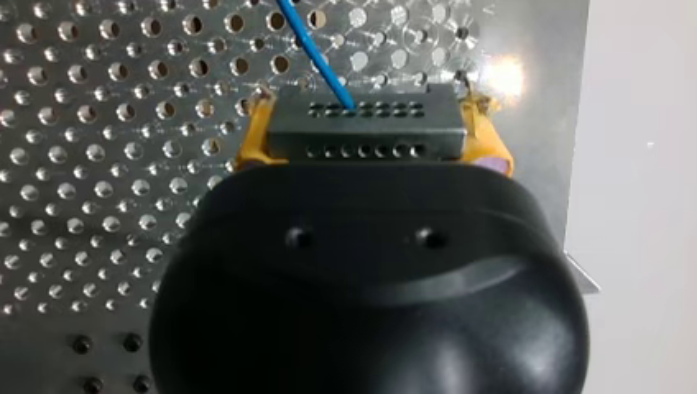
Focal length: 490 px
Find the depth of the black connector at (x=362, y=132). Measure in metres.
In camera coordinates, the black connector at (x=362, y=132) has a depth of 0.115 metres.
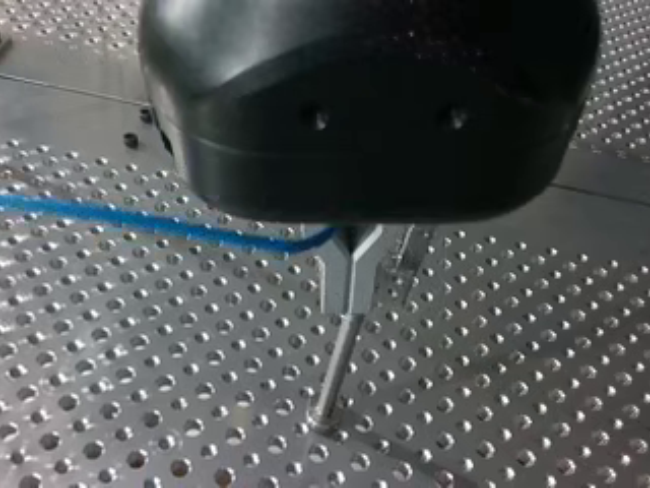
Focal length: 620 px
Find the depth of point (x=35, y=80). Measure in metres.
In camera coordinates, point (x=35, y=80) has a depth of 0.454 metres.
